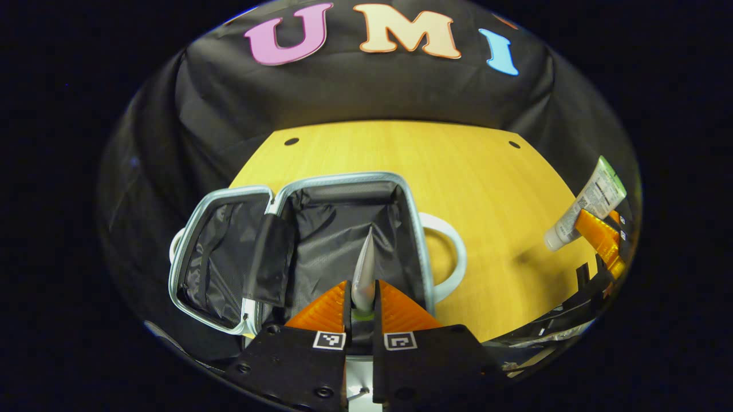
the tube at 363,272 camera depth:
11 cm
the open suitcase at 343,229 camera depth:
31 cm
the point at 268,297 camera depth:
19 cm
